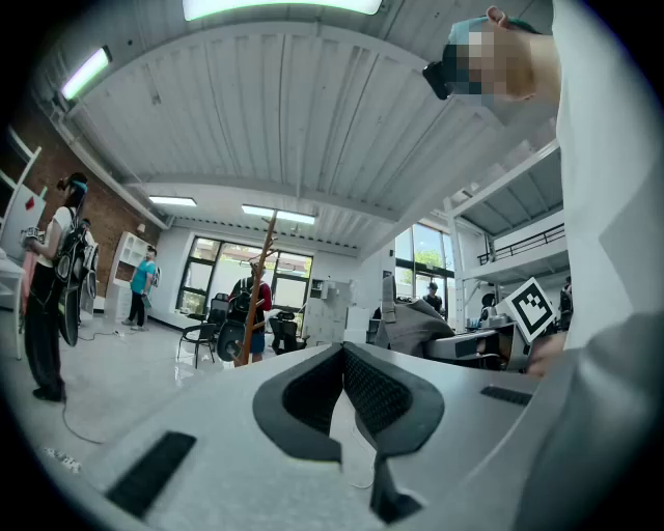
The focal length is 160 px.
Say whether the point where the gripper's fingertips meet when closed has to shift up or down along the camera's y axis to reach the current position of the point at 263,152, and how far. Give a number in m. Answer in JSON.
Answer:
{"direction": "up", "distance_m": 1.535}

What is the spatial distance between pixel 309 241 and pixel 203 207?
2.804 meters

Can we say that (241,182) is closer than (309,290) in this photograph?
Yes

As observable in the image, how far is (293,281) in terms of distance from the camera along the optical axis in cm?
417.9

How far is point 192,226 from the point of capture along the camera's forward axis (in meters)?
3.504

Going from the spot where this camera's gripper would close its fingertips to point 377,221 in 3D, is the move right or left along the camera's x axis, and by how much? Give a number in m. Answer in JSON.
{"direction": "right", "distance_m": 0.808}

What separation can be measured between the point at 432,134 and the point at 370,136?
2.171 ft

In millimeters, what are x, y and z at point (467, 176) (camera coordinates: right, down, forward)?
(1500, -1023, 1340)

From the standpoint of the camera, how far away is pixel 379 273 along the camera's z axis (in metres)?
4.560

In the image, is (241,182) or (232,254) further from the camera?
(232,254)

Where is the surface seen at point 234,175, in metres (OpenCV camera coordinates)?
(-1.614, -1.443, 2.050)

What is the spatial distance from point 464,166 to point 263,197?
3.060 meters

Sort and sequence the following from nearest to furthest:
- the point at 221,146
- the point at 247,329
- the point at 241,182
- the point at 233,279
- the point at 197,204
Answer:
the point at 247,329
the point at 221,146
the point at 241,182
the point at 197,204
the point at 233,279

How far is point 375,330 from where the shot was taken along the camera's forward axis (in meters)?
3.821

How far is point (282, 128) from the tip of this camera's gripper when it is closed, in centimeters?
210.9

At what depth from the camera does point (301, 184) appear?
7.328ft

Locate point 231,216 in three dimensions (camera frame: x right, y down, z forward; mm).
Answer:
(-2527, -1208, 3307)

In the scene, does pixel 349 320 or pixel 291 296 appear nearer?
pixel 349 320

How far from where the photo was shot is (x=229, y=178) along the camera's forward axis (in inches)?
80.08

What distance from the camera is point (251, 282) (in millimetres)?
1853

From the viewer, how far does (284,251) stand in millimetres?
4325

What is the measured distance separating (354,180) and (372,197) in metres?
0.451

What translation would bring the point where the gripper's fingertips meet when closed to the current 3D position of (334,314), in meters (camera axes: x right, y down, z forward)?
(-0.044, 1.049, 3.334)

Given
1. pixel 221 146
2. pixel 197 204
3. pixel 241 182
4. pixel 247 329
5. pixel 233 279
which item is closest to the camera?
pixel 247 329

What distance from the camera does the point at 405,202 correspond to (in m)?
2.372

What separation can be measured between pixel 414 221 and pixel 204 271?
16.937 ft

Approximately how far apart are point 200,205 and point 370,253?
4360 mm
